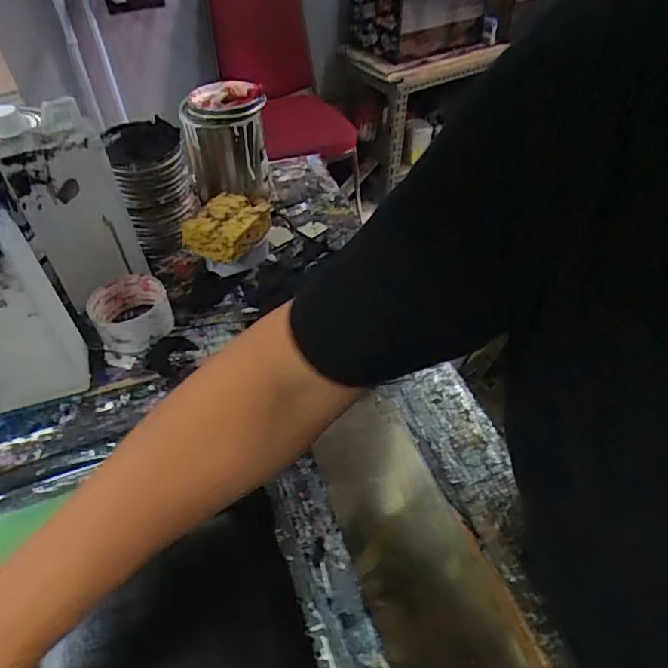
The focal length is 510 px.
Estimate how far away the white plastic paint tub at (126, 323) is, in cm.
56.3
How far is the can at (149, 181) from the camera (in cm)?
64.7
